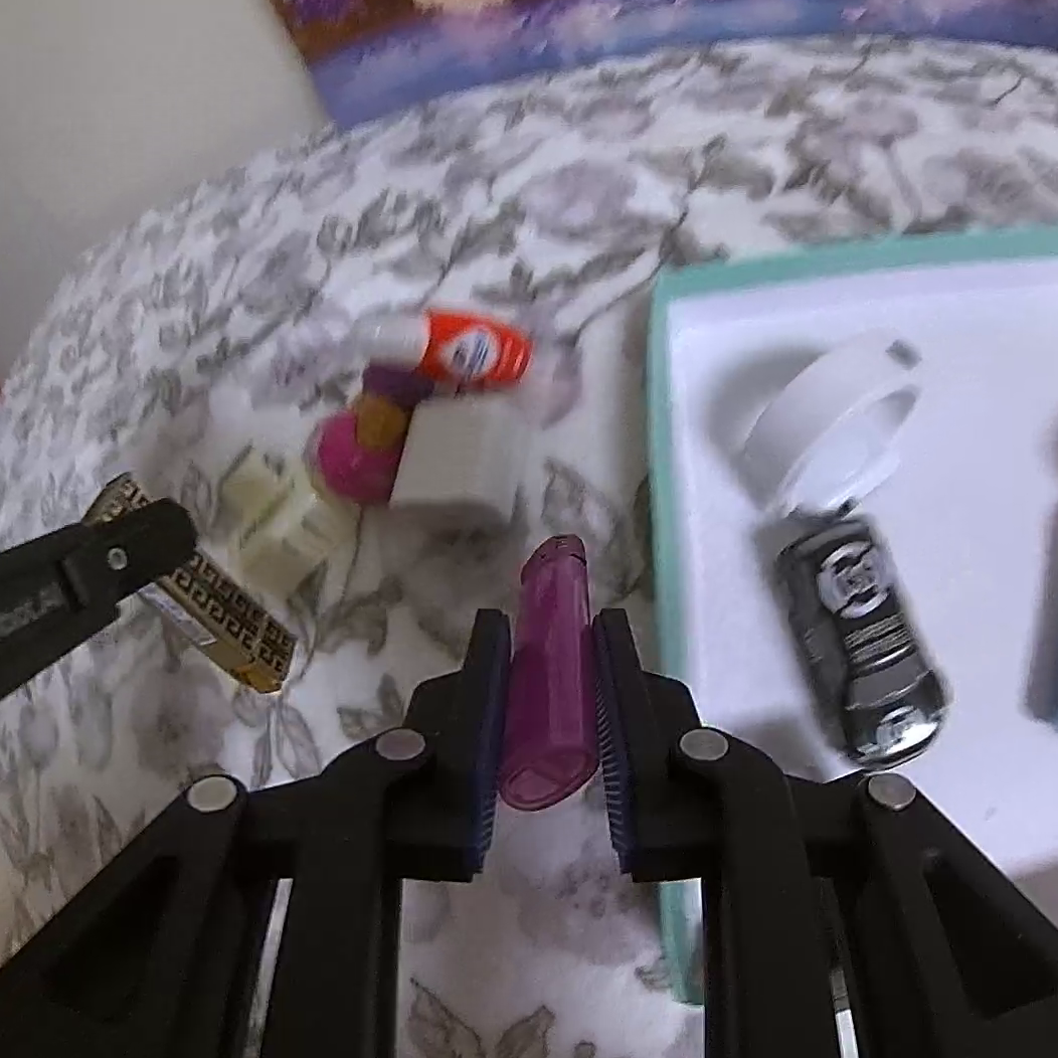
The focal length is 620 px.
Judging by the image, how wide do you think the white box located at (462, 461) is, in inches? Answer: Just about 2 inches.
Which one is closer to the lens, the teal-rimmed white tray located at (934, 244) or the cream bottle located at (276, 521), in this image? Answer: The teal-rimmed white tray.
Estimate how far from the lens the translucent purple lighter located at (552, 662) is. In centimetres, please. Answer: Estimated at 11 centimetres.
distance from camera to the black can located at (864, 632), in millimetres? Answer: I'd say 139 millimetres.
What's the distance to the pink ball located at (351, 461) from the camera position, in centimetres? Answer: It's 22 centimetres away.
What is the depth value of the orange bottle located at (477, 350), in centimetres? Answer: 23 centimetres, roughly.
